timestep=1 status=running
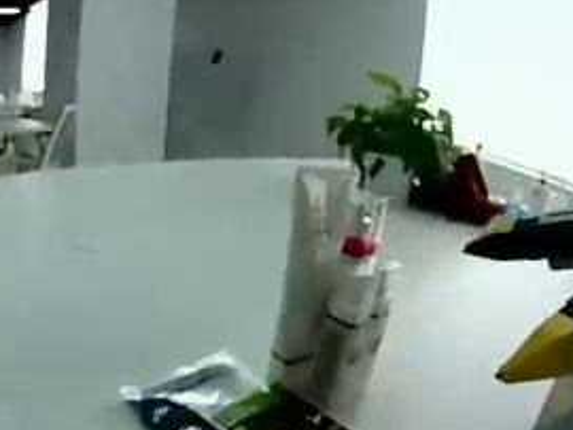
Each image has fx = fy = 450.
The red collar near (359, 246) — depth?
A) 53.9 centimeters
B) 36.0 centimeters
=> B
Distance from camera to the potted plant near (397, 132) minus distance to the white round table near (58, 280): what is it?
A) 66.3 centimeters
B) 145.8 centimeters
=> A
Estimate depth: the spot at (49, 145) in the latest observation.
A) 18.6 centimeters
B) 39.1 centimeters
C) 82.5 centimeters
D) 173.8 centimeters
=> D
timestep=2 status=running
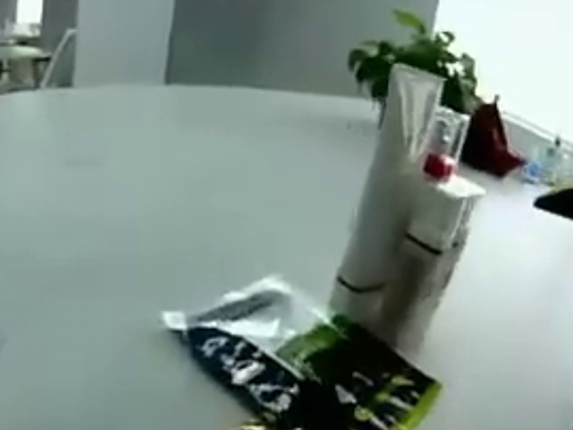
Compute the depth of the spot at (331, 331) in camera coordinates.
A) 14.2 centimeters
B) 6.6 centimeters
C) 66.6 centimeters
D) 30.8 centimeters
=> D
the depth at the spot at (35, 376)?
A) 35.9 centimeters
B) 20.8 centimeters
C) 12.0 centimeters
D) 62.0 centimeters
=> B
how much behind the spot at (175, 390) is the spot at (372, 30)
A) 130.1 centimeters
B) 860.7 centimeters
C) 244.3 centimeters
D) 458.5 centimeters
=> C
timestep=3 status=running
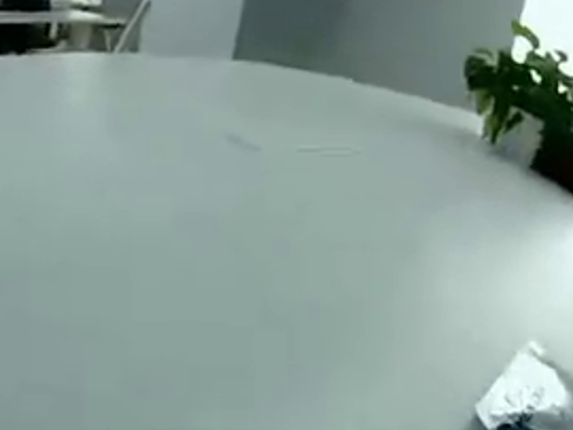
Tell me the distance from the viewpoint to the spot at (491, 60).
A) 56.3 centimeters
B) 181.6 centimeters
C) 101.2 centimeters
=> C
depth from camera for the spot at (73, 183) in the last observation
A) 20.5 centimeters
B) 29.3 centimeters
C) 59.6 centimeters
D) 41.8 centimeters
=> B
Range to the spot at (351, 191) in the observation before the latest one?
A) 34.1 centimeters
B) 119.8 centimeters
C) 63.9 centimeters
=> C
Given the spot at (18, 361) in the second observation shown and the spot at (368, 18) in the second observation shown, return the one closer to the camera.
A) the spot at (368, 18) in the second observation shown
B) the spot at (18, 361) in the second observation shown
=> B
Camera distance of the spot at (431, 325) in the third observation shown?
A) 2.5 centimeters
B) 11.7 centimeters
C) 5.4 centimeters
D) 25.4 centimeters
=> D
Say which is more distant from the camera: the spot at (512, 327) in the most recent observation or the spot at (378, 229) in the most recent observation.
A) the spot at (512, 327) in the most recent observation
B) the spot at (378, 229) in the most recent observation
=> B
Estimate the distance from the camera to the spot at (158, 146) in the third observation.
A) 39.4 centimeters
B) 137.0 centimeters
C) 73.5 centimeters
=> A
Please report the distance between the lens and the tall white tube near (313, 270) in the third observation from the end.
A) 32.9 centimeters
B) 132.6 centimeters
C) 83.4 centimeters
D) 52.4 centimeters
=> A
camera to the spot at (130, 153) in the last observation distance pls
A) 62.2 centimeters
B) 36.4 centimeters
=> B
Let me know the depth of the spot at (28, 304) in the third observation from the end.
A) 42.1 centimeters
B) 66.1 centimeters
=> A
